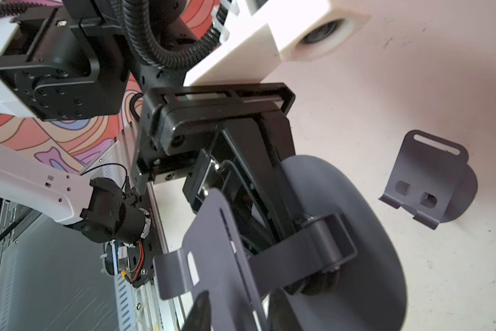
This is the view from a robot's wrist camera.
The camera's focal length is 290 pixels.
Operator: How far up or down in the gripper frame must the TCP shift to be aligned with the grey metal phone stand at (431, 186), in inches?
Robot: down 3.6 inches
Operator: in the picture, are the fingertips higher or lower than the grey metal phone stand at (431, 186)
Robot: lower
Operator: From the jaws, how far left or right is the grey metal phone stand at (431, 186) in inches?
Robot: right 7.8 inches
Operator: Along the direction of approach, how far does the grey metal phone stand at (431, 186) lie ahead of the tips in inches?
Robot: ~7.7 inches
